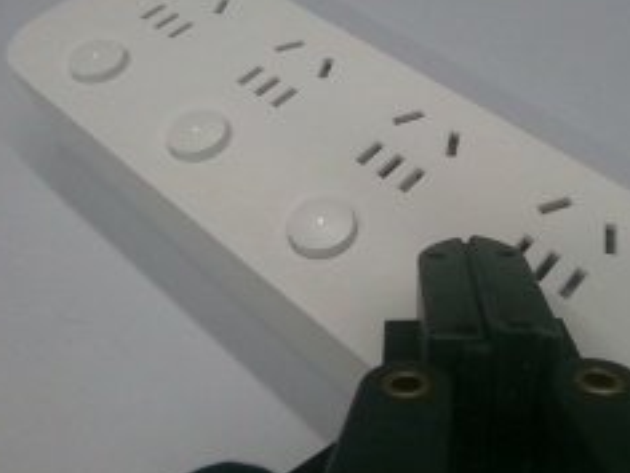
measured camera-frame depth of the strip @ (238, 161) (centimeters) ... 14
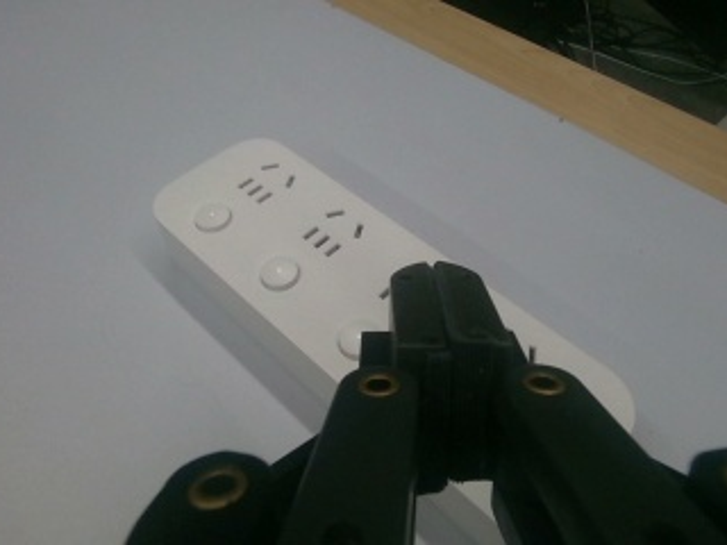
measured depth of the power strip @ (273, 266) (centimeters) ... 19
